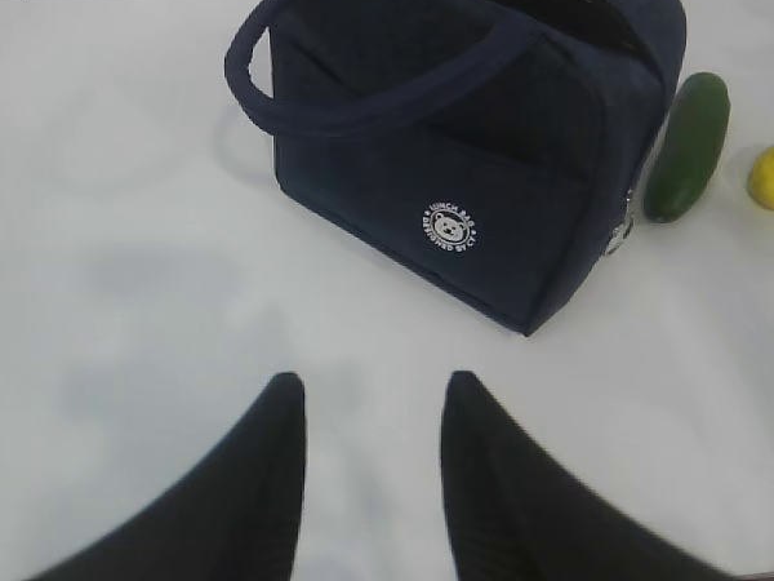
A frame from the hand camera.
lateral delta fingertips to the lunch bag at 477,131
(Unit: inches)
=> right by 2.1 in
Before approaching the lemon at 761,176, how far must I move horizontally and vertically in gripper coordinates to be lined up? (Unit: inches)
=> right by 10.8 in; down by 1.5 in
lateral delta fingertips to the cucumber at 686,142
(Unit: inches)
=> right by 8.6 in
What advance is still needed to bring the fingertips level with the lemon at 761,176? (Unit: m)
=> ~0.334 m
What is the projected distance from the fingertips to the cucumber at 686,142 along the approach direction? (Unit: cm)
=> ~33.5 cm
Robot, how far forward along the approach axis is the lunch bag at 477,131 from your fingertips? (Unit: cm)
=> ~20.7 cm
